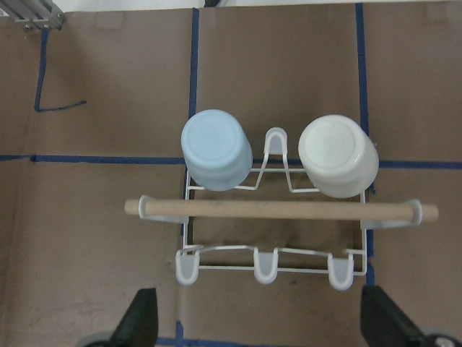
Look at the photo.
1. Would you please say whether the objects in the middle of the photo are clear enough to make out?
Yes, the objects in the middle are clear enough to make out easily.
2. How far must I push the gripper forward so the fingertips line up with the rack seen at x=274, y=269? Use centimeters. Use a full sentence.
The gripper's remaining advance to be level with the rack seen at x=274, y=269 is 11.6 cm.
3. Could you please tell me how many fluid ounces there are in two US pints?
There are 32 US fluid ounces in two US pints.
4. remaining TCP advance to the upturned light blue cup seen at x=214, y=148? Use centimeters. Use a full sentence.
The along-axis distance from the fingertips to the upturned light blue cup seen at x=214, y=148 works out to 15.1 cm.
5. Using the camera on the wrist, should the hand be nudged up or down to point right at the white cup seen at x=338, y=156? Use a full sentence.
To face the white cup seen at x=338, y=156 head-on, the arm should shift in its camera frame up.
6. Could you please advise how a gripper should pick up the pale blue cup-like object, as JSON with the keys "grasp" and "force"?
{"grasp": "close the fingers around opposite sides of its body and lift straight up", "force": "gentle"}
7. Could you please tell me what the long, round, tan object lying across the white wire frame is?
A wooden rod
